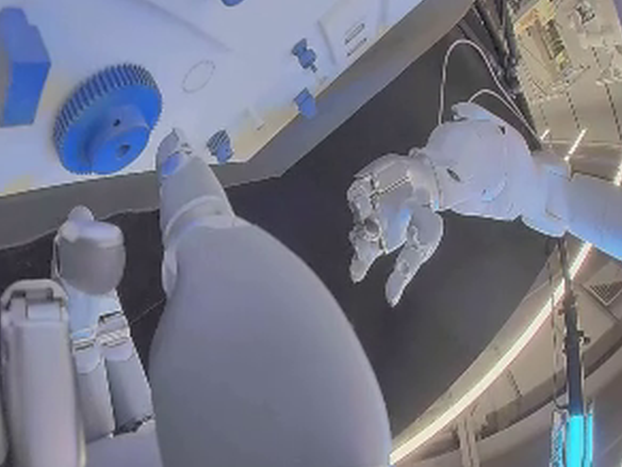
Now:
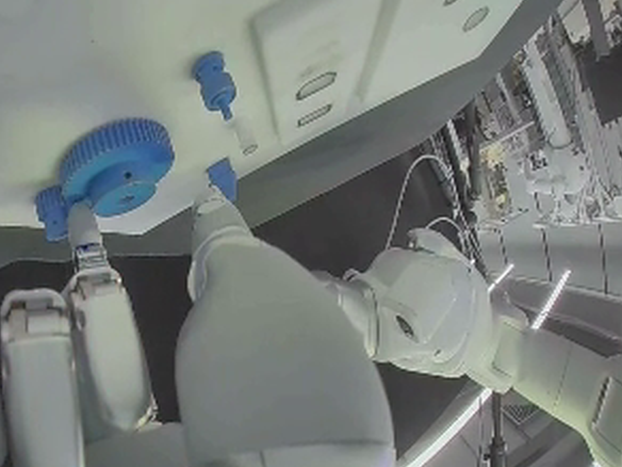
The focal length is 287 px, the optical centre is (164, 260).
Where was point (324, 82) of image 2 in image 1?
[362, 26]
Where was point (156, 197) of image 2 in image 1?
[267, 123]
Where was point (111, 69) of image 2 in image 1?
[264, 60]
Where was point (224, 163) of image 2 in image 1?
[309, 89]
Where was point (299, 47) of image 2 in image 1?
[345, 20]
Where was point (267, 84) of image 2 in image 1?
[331, 40]
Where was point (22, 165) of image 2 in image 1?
[213, 118]
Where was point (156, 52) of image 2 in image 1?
[283, 46]
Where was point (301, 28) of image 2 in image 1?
[345, 12]
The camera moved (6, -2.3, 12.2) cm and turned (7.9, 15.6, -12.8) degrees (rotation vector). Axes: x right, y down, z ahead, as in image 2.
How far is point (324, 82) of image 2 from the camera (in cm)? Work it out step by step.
In image 1: (362, 26)
Lens distortion: too large to triangulate
Estimated depth ~ 13.3 cm
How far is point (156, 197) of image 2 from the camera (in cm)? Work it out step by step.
In image 1: (267, 123)
Lens distortion: too large to triangulate
Estimated depth ~ 23.8 cm
